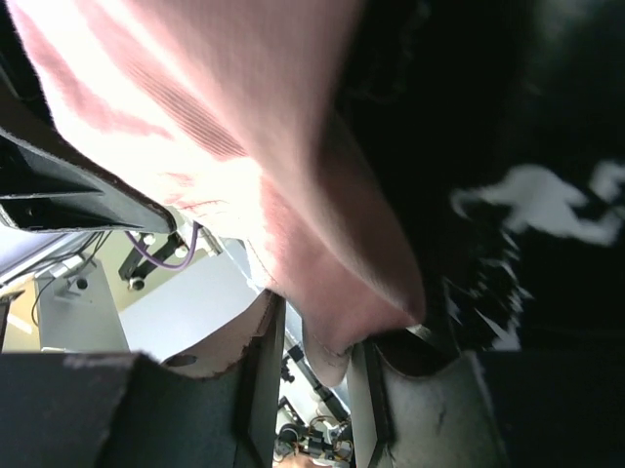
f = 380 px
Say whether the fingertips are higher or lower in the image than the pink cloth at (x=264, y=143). Lower
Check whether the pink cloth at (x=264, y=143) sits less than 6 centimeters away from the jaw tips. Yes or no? No
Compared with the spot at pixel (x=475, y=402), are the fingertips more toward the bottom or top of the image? Top
